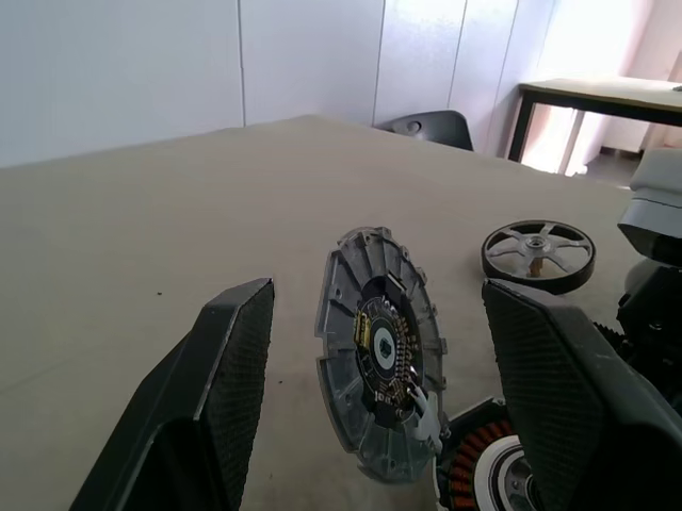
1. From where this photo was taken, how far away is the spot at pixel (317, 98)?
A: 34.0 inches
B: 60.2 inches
A
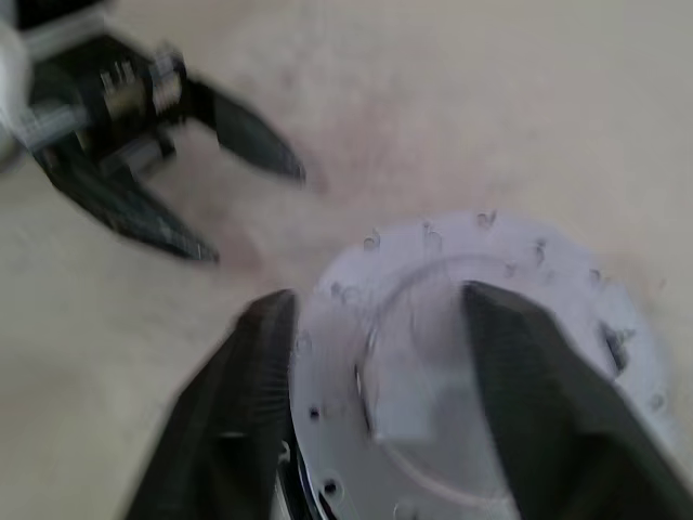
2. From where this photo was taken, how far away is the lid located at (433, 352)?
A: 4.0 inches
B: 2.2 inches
A
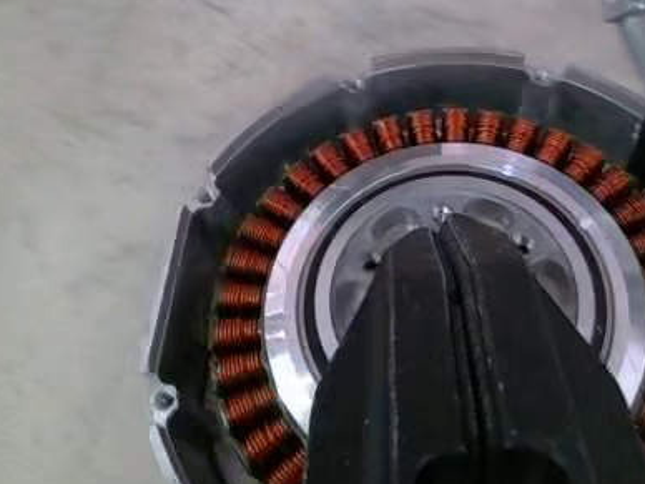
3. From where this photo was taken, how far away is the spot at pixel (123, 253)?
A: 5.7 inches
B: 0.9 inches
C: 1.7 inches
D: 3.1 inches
A
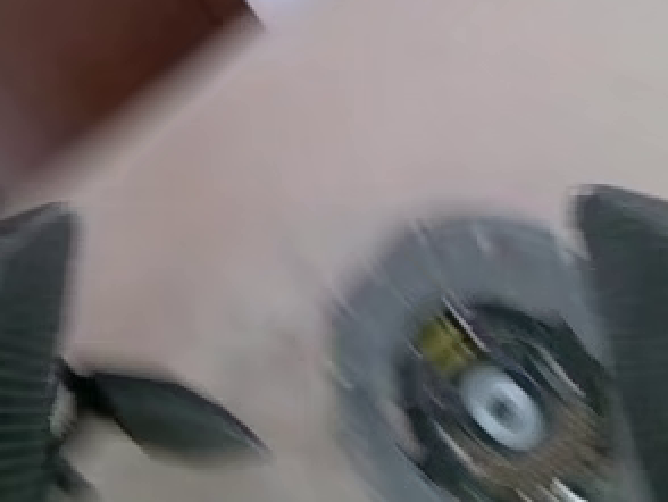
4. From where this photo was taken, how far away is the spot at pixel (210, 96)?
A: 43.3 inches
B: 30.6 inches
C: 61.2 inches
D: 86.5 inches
B
